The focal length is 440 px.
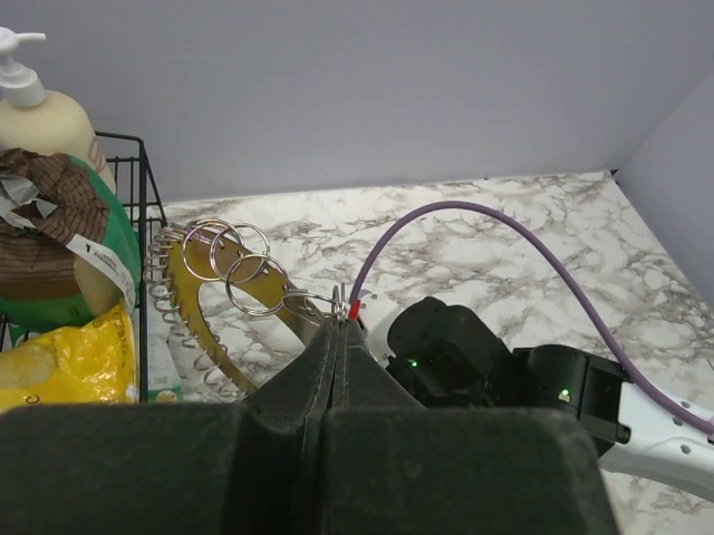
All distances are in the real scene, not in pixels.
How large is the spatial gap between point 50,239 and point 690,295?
3.197 ft

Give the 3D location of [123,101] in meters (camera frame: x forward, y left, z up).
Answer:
(0.527, 0.288, 0.208)

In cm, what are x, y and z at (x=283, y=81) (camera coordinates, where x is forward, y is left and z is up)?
(56.5, 9.9, 24.8)

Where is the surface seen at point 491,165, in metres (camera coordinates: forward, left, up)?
(0.843, -0.254, 0.208)

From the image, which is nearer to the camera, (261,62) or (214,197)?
(261,62)

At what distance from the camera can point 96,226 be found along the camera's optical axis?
0.34m

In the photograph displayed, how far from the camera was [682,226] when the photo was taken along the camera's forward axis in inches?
34.29

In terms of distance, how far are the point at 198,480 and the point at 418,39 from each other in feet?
2.06

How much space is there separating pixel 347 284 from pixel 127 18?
1.389 feet

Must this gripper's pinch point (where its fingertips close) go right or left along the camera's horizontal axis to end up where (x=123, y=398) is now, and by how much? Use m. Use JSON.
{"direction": "left", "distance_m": 0.190}

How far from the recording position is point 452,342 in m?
0.31

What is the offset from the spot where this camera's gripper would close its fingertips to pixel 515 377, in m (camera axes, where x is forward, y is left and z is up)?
(0.200, -0.131, -0.065)

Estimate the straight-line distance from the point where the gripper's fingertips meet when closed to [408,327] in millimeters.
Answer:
209

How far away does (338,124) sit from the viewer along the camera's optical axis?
652mm

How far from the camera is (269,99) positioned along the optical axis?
1.910 ft

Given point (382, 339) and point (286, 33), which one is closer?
point (382, 339)

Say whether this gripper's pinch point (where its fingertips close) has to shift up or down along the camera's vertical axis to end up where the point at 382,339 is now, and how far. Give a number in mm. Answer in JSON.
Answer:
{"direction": "down", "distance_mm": 40}

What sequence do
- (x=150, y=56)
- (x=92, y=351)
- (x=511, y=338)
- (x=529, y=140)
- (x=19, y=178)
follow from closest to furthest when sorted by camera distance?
(x=19, y=178) < (x=92, y=351) < (x=150, y=56) < (x=511, y=338) < (x=529, y=140)

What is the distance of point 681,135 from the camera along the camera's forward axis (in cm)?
84.7

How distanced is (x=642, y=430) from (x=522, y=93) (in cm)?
57.3

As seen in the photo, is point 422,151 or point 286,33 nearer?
point 286,33

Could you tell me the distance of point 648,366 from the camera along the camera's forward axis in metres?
0.70

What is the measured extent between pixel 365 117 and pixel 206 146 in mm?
235

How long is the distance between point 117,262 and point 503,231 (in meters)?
0.64

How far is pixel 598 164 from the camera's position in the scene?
941 millimetres

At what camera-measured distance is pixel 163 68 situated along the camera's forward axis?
50.6 cm

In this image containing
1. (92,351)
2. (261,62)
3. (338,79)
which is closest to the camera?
(92,351)
